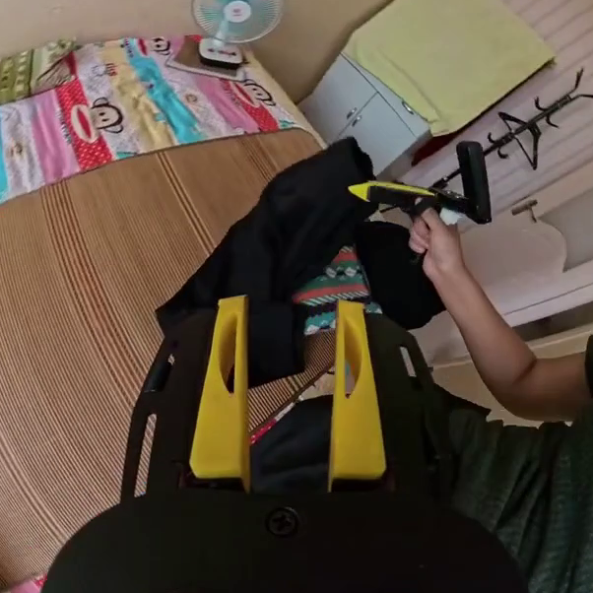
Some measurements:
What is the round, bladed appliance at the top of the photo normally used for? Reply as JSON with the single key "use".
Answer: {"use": "blowing air to cool people or a room"}
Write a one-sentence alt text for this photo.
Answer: A gripper with yellow jaws hovers over dark clothing on a bed while a person's hand holds another yellow-and-black device nearby.
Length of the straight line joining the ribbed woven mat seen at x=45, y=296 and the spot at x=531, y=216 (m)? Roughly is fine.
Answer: 2.18
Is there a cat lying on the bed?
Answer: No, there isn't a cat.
